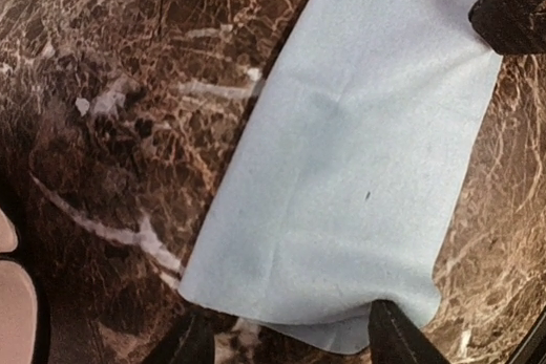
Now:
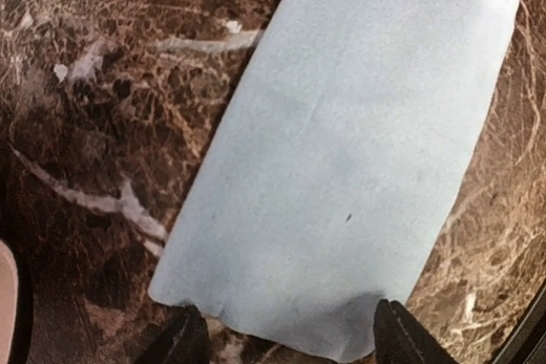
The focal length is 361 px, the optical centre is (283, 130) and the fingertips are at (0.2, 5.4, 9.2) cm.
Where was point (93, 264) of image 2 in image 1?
[109, 292]
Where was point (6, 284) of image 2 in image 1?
[24, 306]
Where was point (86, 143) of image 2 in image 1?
[106, 177]
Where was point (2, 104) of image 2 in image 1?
[22, 131]
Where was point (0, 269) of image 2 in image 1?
[18, 291]
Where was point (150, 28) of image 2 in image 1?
[173, 70]
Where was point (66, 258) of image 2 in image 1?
[83, 284]
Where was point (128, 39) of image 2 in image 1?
[151, 79]
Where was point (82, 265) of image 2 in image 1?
[98, 292]
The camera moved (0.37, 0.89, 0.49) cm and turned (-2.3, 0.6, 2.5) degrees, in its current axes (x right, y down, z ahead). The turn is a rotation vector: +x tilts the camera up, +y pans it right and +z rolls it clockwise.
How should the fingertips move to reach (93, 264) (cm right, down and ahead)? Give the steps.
Same point in image 1: (109, 292)
Lens distortion: large, but it has little effect on this depth
Corrected for the turn = (109, 292) rotated by (2.3, -0.6, -2.5) degrees = (114, 283)
Parallax in x = 114 − 93 = 21 px
Pixels from centre = 114 − 283 = -169 px
Depth = (focal length × move right − pixels from centre × move ahead) ÷ parallax = (361 × 0.37 − (-169) × 0.49) ÷ 21 = (133.57 − (-82.81)) ÷ 21 = 216.38 ÷ 21 = 10.3 cm
Right of the camera ≈ -6.3 cm
Down from the camera ≈ 4.5 cm
Offset = (right, down, depth) − fingertips = (-6.3, 4.5, 10.3) − (0.2, 5.4, 9.2) = (-6.5, -0.9, 1.1) cm
Would the fingertips close on that exact spot? no
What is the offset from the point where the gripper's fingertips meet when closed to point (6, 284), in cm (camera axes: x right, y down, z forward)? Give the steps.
Same point in image 1: (24, 306)
Lens distortion: too large to triangulate
Depth ≈ 7.5 cm
Right of the camera ≈ -7.9 cm
Down from the camera ≈ 4.4 cm
Offset = (right, down, depth) − fingertips = (-7.9, 4.4, 7.5) − (0.2, 5.4, 9.2) = (-8.1, -1.0, -1.7) cm
Would the fingertips close on that exact spot? no
